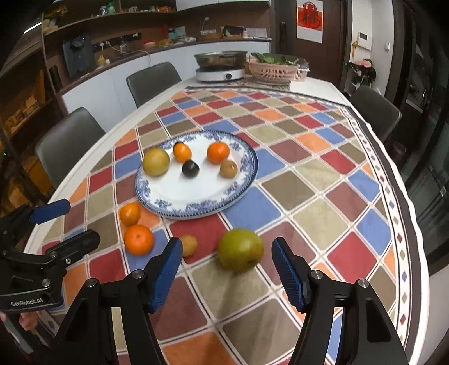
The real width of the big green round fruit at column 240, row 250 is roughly 1.9 inches.
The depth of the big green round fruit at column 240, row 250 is 6.3 inches.
